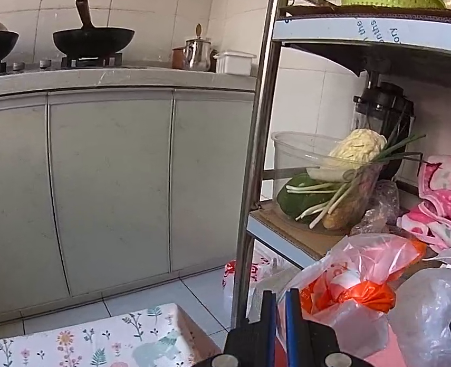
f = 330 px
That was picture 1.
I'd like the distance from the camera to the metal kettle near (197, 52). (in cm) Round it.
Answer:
127 centimeters
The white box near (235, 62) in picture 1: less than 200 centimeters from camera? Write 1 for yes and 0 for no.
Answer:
1
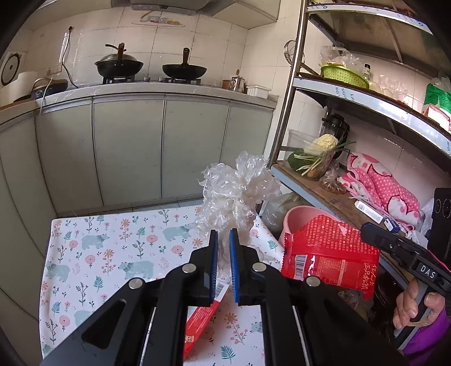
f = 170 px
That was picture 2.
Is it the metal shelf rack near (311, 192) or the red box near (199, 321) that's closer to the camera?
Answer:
the red box
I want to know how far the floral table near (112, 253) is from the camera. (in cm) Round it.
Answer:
27 centimeters
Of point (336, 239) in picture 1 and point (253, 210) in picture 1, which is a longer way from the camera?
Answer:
point (253, 210) in picture 1
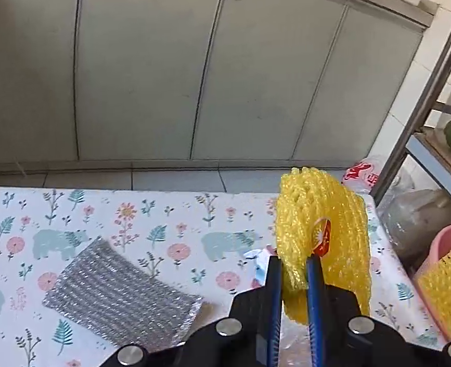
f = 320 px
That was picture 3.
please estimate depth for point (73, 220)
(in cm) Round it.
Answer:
32 centimeters
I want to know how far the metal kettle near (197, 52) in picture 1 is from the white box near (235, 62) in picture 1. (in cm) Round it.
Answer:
29 centimeters
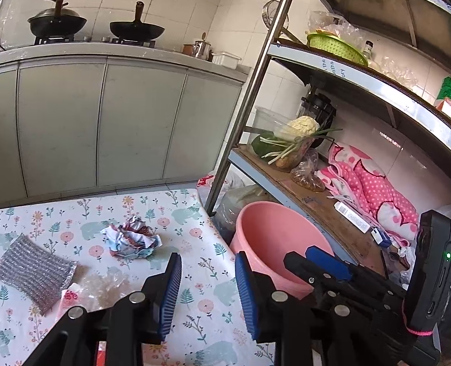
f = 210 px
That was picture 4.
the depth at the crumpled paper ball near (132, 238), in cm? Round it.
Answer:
25 centimeters
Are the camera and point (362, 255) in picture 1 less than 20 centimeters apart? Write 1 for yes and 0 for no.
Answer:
1
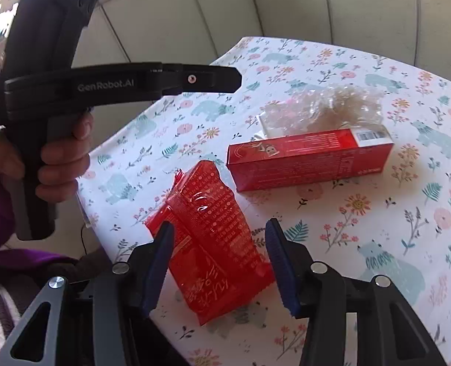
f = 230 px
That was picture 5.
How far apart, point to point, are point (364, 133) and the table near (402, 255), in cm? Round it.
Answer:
10 centimeters
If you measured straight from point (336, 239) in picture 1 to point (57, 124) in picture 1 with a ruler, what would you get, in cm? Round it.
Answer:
79 centimeters
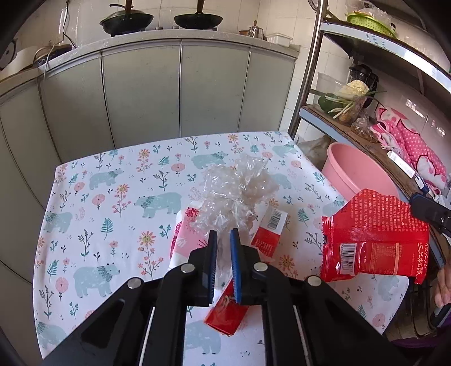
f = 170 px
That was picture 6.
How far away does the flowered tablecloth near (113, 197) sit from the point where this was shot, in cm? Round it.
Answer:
22 centimeters
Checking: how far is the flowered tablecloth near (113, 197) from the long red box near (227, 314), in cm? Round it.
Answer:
21 centimeters
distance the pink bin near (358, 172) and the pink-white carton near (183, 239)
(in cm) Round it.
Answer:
49 centimeters
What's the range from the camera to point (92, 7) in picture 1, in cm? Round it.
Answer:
124 centimeters
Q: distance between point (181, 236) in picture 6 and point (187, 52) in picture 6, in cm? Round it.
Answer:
90 centimeters
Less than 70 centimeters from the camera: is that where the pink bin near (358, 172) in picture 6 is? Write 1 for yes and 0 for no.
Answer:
1
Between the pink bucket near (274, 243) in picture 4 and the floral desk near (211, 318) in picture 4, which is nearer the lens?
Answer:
the floral desk
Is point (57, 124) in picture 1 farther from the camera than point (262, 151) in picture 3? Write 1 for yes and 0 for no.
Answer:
0
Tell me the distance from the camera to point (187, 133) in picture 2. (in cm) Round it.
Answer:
96 centimeters
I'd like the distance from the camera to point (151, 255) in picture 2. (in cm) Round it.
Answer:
29 centimeters
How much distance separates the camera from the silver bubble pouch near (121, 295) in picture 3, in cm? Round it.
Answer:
27 centimeters
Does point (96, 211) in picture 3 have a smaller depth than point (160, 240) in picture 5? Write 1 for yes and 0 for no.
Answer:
0
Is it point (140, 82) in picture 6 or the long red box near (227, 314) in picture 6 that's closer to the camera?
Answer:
the long red box near (227, 314) in picture 6
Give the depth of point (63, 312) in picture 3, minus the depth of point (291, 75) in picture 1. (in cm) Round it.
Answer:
-86 centimeters
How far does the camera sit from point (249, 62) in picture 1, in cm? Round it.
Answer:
108 centimeters
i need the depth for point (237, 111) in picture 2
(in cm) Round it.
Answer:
104 centimeters
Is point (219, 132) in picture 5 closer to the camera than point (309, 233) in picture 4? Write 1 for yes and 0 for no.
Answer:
1
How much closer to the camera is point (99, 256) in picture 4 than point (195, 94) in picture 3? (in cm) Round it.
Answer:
73 centimeters
